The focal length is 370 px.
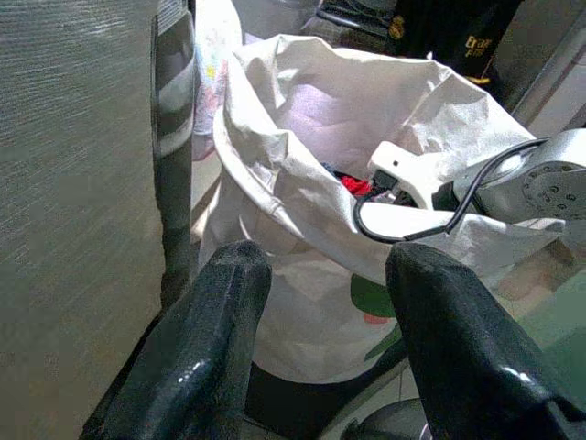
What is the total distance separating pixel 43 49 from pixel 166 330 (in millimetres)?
129

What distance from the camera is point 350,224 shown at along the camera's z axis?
29.6cm

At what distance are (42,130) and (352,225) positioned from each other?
212 millimetres

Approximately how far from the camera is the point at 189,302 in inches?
2.73

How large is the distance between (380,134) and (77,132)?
18.80 inches

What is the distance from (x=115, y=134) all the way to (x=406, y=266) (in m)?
0.172

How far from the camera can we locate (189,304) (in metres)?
0.068

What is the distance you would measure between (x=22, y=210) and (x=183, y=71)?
17.3 cm

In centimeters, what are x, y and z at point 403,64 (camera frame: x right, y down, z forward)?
(14.9, -21.5, 51.7)

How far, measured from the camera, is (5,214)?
0.141 metres

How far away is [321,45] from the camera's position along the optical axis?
1.654ft

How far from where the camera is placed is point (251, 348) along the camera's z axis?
0.085m

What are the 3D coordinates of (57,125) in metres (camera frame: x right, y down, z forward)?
(-0.099, -0.039, 0.154)

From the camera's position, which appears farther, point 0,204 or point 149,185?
point 149,185

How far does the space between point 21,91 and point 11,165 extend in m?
0.027

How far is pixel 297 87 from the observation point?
0.530 m

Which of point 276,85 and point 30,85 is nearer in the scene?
point 30,85

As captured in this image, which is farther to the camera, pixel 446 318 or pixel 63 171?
pixel 63 171

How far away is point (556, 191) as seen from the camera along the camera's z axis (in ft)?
0.899

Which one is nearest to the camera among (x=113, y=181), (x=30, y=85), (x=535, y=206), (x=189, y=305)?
(x=189, y=305)

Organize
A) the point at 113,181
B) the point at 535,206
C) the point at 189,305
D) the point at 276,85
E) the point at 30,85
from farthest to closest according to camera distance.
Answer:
the point at 276,85 → the point at 535,206 → the point at 113,181 → the point at 30,85 → the point at 189,305

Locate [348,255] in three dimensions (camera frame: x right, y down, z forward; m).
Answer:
(0.045, 0.031, 0.324)

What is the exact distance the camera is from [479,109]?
46.6cm
